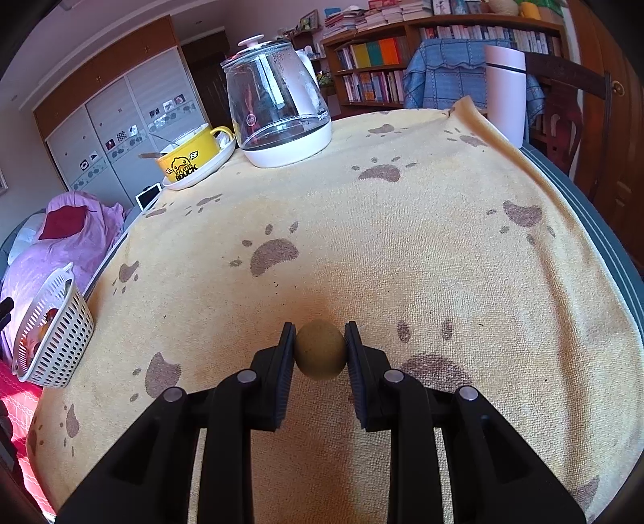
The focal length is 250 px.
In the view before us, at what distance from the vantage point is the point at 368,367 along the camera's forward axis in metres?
0.08

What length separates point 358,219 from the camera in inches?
8.37

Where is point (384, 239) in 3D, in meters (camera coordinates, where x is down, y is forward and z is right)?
(-0.020, 0.189, 0.051)

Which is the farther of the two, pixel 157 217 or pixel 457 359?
pixel 157 217

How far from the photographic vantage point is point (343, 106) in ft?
5.38

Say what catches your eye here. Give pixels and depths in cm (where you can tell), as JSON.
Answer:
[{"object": "white basket", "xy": [56, 335]}, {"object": "paw-print cloth", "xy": [403, 250], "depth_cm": 17.7}, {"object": "round brownish-green fruit", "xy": [321, 350], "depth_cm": 10.3}]

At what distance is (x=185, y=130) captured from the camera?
272.5cm

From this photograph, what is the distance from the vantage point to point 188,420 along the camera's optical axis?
0.06 meters

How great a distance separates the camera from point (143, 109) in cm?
222.4

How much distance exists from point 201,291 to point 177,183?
294mm

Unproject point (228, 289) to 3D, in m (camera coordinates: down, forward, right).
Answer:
(0.020, 0.197, -0.076)

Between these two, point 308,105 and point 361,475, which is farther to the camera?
point 308,105

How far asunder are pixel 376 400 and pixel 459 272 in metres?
0.12

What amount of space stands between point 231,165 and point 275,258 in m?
0.30

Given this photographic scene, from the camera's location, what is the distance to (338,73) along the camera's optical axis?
1.46 metres

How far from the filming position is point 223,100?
4042 mm

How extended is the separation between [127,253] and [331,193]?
0.32 meters

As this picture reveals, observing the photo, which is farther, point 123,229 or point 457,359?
point 123,229
